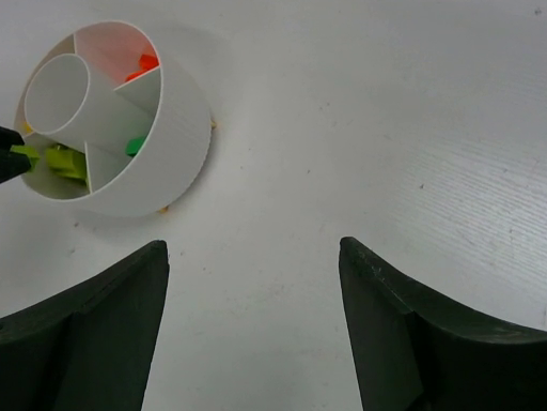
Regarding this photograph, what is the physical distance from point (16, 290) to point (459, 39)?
1.545 ft

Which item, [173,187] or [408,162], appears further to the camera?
[173,187]

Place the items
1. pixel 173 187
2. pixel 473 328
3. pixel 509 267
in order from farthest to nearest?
pixel 173 187 → pixel 509 267 → pixel 473 328

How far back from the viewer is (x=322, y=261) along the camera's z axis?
0.32 m

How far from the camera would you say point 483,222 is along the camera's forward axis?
28.7 cm

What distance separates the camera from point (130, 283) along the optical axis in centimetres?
10.8

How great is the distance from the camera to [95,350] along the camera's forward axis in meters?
0.09

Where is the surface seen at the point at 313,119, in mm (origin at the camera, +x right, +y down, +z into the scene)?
(33, -71, 348)

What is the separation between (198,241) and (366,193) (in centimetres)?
14.8

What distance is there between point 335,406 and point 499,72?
0.27 metres

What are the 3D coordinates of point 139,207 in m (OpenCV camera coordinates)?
(-0.107, 0.001, 0.337)

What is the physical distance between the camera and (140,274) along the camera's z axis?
11.6cm

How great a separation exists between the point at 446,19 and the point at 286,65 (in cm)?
13.3

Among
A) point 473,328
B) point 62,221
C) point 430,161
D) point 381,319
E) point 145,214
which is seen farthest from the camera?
point 62,221

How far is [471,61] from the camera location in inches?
12.27

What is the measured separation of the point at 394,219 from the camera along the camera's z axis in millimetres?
308

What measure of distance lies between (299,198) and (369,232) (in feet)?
0.20

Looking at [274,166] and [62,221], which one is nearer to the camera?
[274,166]

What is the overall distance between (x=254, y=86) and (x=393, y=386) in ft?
1.07

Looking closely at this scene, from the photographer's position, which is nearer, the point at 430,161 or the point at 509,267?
the point at 509,267

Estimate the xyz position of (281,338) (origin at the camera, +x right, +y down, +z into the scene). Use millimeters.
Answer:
(6, 100, 320)

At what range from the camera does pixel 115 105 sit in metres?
0.31

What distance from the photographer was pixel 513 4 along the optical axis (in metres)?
0.31
